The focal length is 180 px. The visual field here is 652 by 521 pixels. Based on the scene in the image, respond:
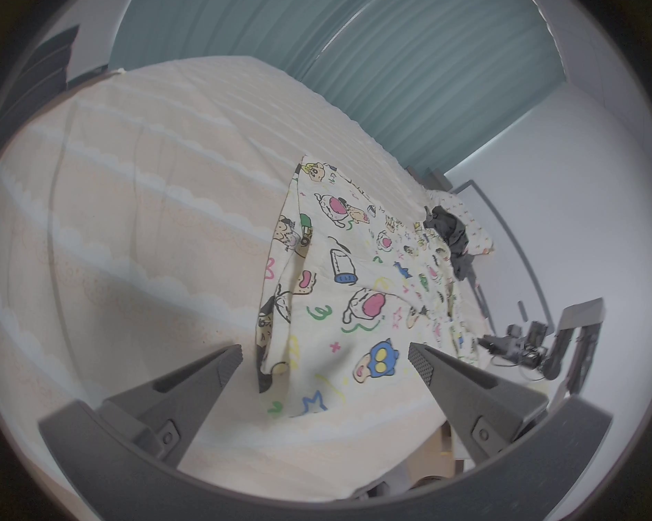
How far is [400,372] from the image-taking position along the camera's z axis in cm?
17.5

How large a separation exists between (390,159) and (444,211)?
0.559m

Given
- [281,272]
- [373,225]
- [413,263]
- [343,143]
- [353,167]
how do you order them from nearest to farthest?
[281,272]
[373,225]
[413,263]
[353,167]
[343,143]

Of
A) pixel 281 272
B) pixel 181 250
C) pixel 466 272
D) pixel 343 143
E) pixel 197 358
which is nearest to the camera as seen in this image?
pixel 197 358

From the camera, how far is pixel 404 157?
1507 millimetres

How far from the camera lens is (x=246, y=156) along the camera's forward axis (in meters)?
0.193

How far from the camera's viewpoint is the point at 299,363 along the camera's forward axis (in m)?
0.106

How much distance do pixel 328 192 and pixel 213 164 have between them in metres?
0.156

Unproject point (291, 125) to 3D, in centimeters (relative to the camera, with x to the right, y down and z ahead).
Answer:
(-7.5, -29.6, 33.1)

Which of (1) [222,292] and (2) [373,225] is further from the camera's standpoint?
(2) [373,225]

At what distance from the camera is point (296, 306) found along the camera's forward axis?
0.123 metres

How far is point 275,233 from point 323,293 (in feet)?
0.244

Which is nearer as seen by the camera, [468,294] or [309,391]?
[309,391]

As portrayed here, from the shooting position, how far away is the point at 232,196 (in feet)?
0.508

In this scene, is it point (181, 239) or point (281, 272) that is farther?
point (281, 272)

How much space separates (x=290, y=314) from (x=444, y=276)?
51.3 centimetres

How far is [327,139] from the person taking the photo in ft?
1.389

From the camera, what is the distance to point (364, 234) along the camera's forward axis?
274 millimetres

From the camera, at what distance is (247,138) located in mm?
212

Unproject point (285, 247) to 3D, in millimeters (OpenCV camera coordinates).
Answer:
(-38, -12, 164)

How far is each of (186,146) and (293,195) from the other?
0.449 feet

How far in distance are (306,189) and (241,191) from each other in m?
0.091

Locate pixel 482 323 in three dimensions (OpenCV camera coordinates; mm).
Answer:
(847, 341, 744)
